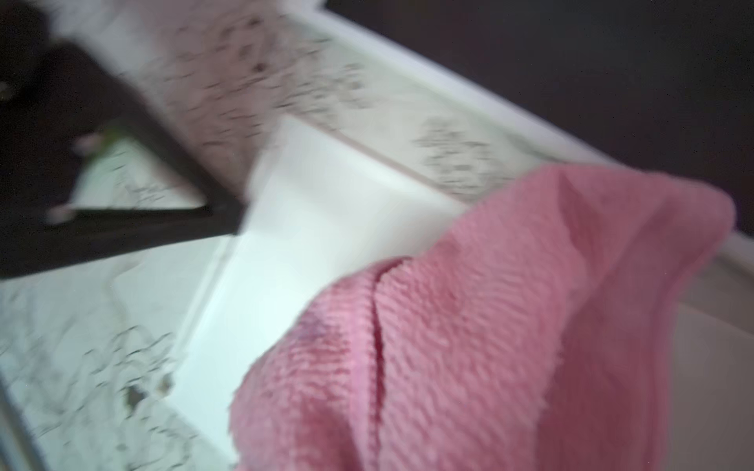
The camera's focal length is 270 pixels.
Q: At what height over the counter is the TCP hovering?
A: 2.4 cm.
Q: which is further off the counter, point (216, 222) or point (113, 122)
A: Point (113, 122).
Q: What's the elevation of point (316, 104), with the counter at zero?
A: 0.0 cm.
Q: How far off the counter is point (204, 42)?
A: 0.0 cm.
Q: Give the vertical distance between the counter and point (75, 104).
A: 7.4 cm.
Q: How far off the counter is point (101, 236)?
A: 5.8 cm.
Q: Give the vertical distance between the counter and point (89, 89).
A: 7.2 cm.
